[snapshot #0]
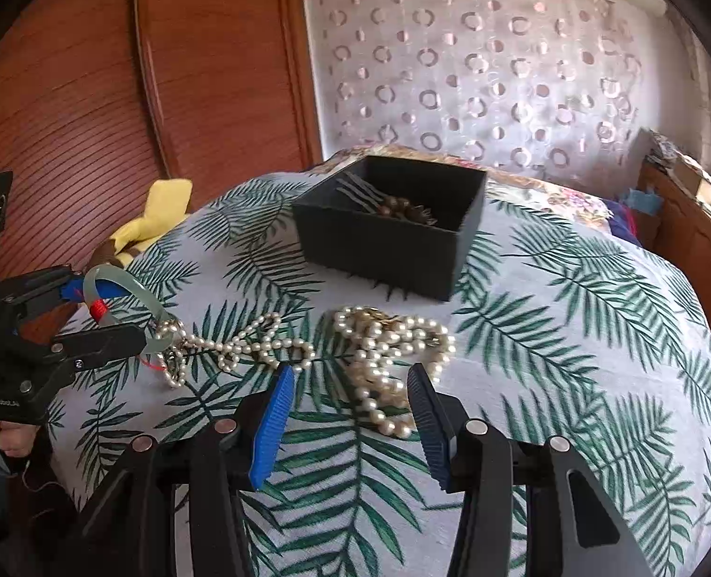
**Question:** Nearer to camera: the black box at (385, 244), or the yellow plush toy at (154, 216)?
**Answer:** black box

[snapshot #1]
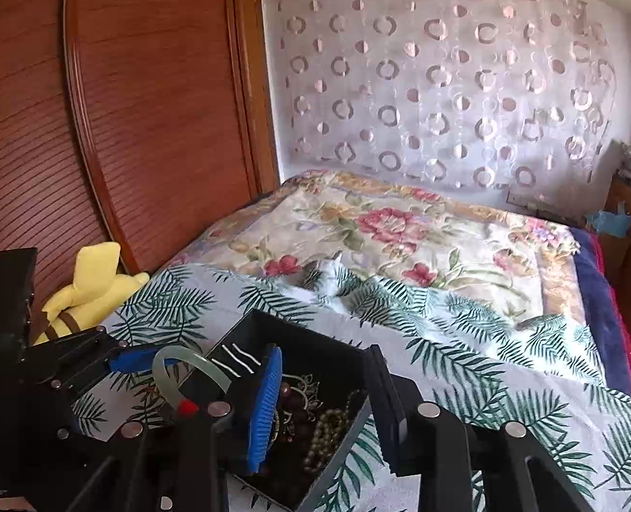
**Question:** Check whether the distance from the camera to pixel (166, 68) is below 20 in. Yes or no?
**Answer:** no

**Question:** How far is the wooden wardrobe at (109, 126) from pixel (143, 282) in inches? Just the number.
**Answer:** 19.3

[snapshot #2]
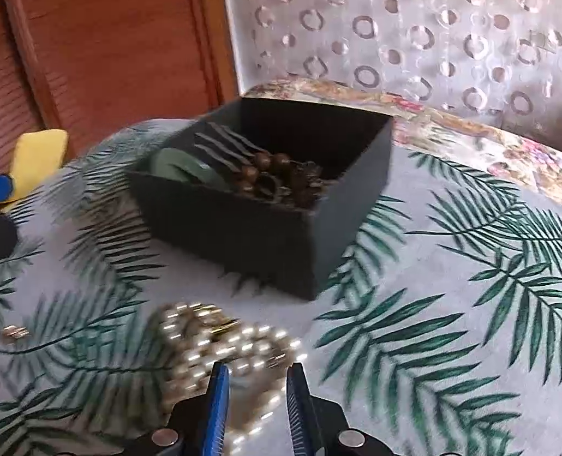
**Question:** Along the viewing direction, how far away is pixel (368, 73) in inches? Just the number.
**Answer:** 73.9

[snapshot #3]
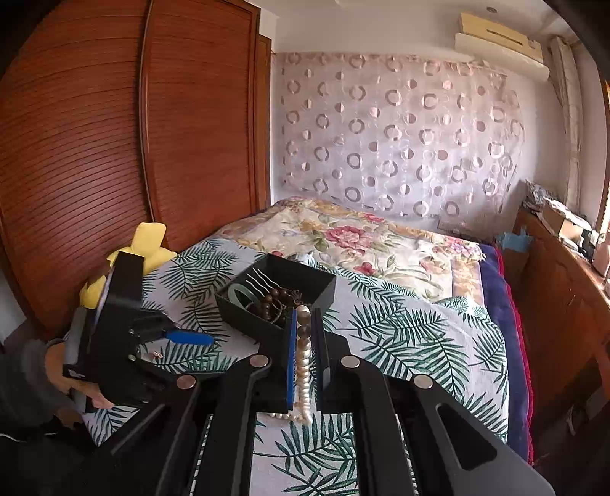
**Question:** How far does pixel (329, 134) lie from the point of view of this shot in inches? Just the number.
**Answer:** 77.1

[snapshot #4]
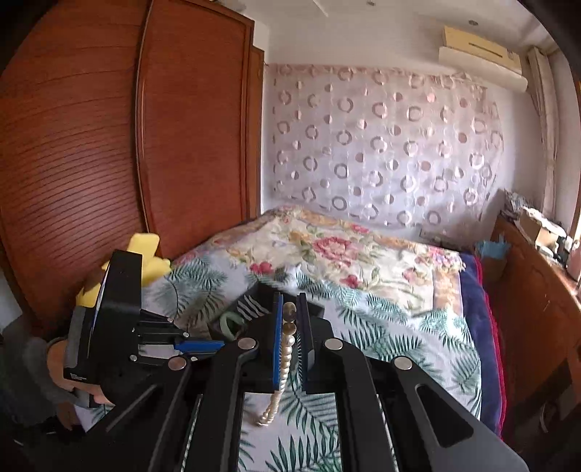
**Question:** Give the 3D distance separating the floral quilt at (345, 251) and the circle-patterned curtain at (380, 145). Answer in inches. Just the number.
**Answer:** 46.5

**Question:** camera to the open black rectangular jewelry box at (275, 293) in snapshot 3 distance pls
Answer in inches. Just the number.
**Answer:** 13.7

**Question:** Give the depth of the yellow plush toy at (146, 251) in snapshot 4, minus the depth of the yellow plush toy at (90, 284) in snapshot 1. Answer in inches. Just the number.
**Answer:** 5.4

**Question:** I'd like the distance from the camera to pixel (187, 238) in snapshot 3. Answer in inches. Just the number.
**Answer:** 42.7

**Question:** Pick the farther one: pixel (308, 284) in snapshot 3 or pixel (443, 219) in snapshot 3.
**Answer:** pixel (443, 219) in snapshot 3

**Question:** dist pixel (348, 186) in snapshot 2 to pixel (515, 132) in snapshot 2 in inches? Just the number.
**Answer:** 81.2

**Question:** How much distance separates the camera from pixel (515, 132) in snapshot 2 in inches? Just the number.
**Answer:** 62.6

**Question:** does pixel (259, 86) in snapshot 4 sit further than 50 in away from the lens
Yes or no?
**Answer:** yes

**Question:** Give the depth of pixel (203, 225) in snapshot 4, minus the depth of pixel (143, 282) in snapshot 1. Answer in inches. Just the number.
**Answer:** 18.4

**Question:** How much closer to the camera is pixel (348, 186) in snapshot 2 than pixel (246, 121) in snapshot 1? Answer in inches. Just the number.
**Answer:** 40.5

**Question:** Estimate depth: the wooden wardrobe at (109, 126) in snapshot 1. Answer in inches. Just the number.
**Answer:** 26.0

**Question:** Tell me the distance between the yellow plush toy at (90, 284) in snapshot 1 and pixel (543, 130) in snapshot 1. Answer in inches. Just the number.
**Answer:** 86.5

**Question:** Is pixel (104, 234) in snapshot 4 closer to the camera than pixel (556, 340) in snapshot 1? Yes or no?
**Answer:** no

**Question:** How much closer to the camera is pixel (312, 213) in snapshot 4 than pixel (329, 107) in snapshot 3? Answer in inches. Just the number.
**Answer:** 10.0

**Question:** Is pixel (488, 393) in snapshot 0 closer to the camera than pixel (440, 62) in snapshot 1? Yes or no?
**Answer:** yes

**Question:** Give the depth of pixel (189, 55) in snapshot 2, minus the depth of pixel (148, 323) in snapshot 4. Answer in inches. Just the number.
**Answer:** 37.7

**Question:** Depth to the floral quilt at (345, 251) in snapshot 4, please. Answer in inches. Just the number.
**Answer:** 46.8

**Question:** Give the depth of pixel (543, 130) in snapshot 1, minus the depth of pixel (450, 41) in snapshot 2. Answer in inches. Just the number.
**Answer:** -8.8

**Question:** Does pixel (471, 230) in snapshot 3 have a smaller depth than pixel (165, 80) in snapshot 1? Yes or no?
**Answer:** no

